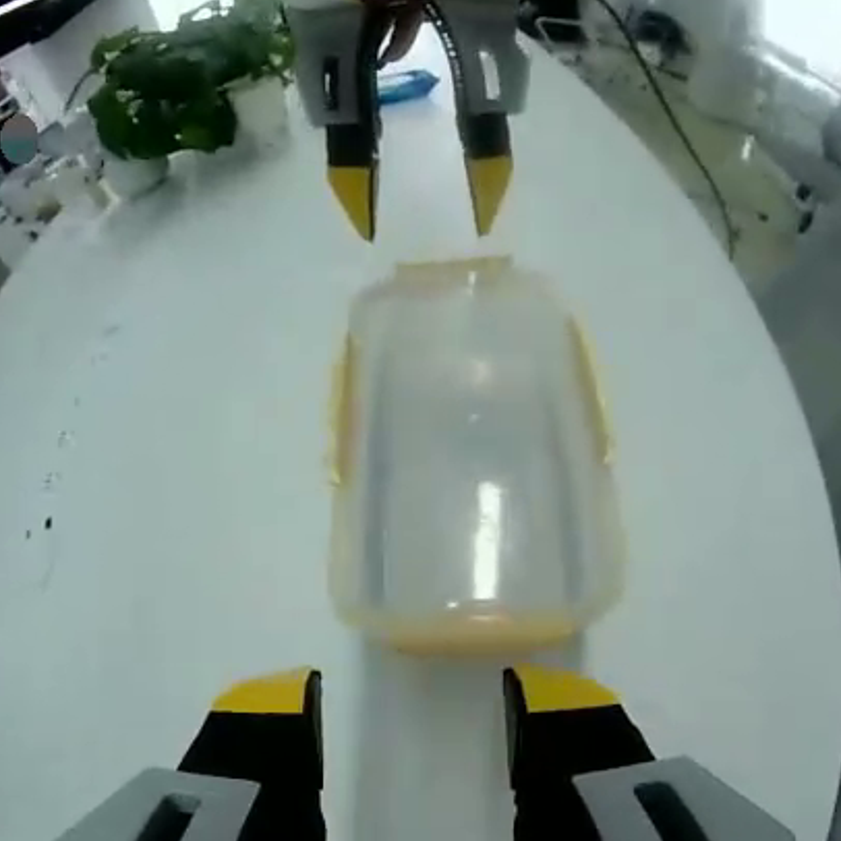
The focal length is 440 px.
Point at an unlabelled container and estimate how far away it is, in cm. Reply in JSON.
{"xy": [477, 541], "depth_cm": 22.5}
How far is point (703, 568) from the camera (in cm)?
19.8
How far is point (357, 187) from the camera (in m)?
0.184
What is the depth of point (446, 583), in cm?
21.8
